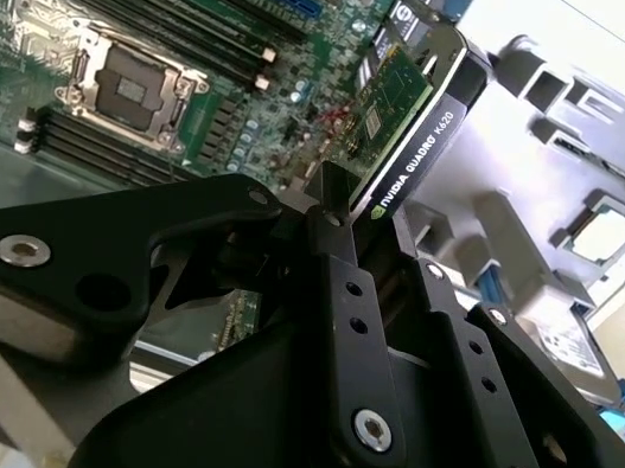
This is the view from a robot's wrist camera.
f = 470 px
I want the one farther from the camera, pixel (580, 254) or pixel (34, 443).
Answer:
pixel (580, 254)
Distance of pixel (365, 100) relative to pixel (580, 254)? (Unit: inches) Roughly is fine. Just the number.
Answer:
14
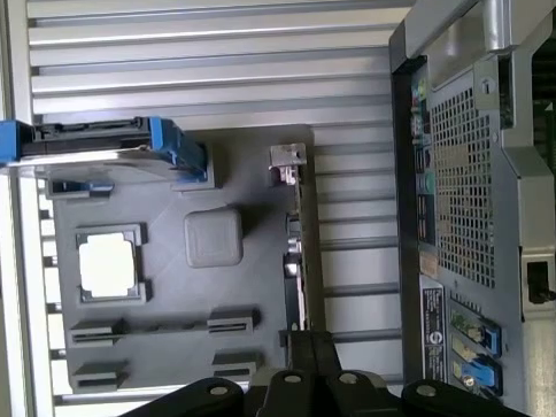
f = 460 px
I want the one farther from the camera, pixel (484, 414) or pixel (460, 352).
Answer:
pixel (460, 352)
Distance of pixel (282, 23) relative to pixel (460, 352)? (Unit: inches) Roughly is fine. Just the number.
Answer:
12
